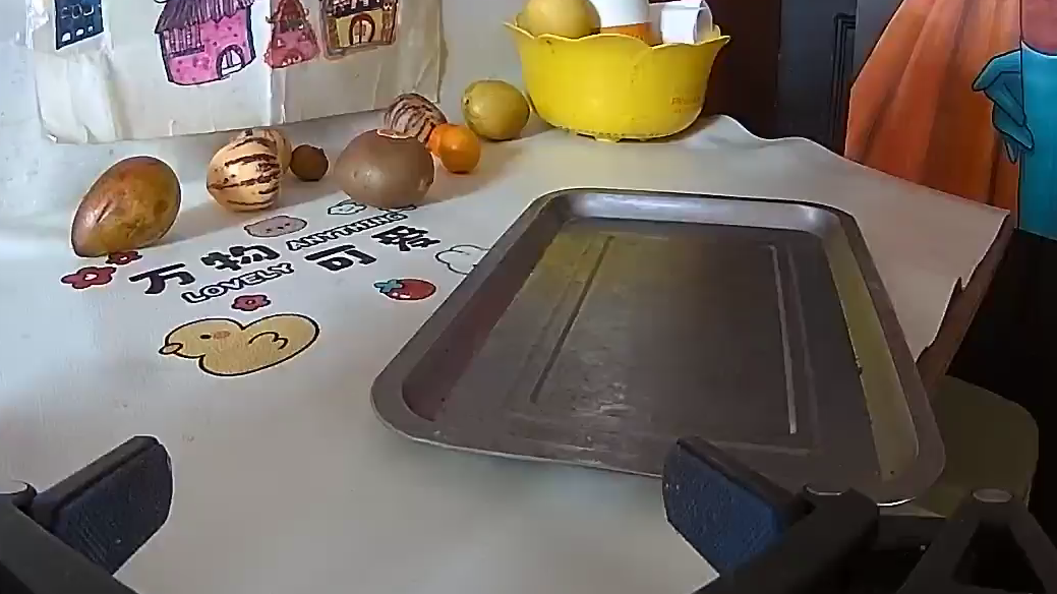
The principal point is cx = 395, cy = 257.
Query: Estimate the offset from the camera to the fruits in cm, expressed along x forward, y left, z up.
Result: (48.0, 10.9, 5.2)
